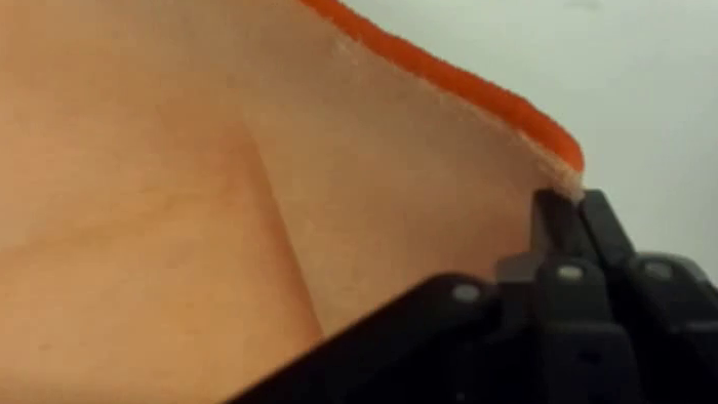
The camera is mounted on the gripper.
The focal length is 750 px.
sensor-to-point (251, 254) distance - 11 inches
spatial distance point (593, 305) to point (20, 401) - 9 inches
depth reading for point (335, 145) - 11 inches
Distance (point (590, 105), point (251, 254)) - 6 inches
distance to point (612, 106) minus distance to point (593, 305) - 9 inches
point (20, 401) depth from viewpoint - 11 inches
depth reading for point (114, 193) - 11 inches
